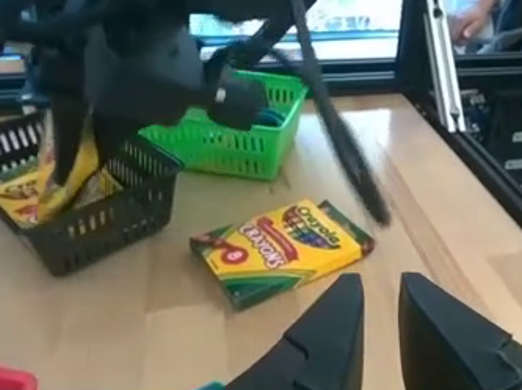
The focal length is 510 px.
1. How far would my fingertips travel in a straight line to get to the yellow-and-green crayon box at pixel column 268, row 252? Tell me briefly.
239mm from the fingertips.
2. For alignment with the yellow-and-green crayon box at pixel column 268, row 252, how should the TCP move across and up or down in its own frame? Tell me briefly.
The gripper should go 53mm left and 89mm down.
